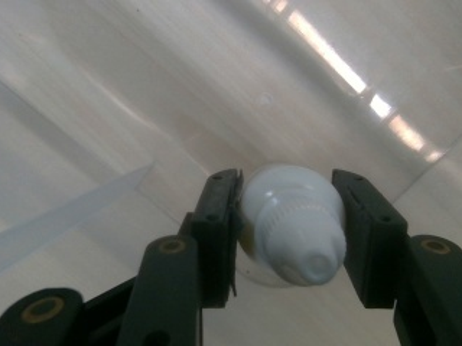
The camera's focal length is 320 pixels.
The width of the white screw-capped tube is 26 millimetres.
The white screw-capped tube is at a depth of 71 millimetres.
